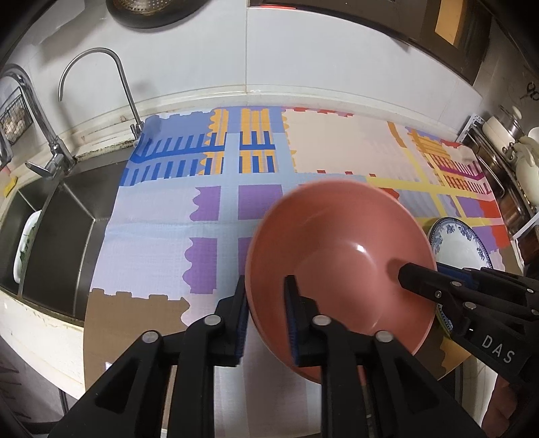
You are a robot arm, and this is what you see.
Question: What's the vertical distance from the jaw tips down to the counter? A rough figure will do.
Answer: 9 centimetres

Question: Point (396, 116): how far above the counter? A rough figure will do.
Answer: 3 centimetres

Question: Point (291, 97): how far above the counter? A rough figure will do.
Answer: 3 centimetres

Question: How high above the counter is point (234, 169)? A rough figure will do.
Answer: 0 centimetres

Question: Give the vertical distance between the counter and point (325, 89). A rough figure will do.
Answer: 6 centimetres

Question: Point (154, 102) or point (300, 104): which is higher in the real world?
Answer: point (154, 102)

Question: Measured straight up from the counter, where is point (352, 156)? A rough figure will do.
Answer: 0 centimetres

